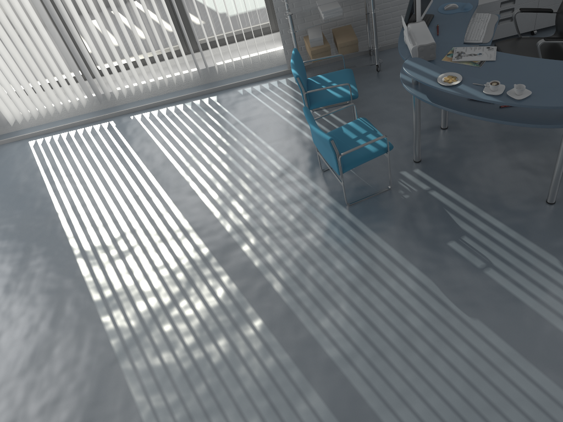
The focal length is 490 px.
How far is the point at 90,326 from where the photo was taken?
3.63 metres

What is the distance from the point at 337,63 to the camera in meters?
5.23

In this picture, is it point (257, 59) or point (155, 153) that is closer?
point (155, 153)

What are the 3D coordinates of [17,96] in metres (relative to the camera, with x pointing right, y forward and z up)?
(-3.02, 5.59, 1.31)

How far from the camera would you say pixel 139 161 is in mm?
4957

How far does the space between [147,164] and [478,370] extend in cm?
353

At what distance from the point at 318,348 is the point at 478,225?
147 cm

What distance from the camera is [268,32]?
573cm

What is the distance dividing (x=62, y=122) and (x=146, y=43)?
1.38m

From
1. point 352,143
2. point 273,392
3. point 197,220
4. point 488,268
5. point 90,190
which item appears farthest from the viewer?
point 90,190

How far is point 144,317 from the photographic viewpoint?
3.57 meters

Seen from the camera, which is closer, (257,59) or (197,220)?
(197,220)

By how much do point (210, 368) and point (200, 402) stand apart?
0.22m

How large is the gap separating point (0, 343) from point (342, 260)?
105 inches

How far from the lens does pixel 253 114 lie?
16.8 ft

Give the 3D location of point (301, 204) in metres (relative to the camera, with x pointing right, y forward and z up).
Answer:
(0.17, 4.04, 0.05)

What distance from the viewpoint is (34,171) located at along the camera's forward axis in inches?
206

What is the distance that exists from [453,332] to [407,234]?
837 millimetres

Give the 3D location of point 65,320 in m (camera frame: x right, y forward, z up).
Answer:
(-1.65, 3.71, -0.84)

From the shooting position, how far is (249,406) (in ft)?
9.66

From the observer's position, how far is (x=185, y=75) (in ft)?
18.6

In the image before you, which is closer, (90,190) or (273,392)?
(273,392)

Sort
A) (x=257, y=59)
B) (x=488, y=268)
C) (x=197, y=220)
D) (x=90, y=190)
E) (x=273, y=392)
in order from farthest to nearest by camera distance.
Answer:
1. (x=257, y=59)
2. (x=90, y=190)
3. (x=197, y=220)
4. (x=488, y=268)
5. (x=273, y=392)
